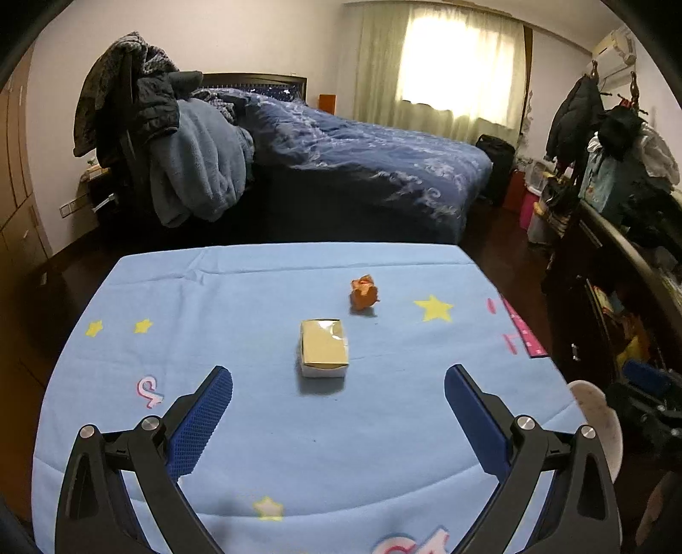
Question: depth of the small box at x=324, y=347
(Unit: millimetres) Digits only.
Answer: 207

Question: Determine whether pixel x=511, y=426 is positioned at a distance of less than 40 millimetres from the camera.
Answer: nope

Question: Does the gap between the lens and pixel x=225, y=260 exceed 400 millimetres?
Answer: nope

Question: Is pixel x=318, y=205 more in the foreground than the crumpled orange wrapper at x=365, y=292?
Answer: nope

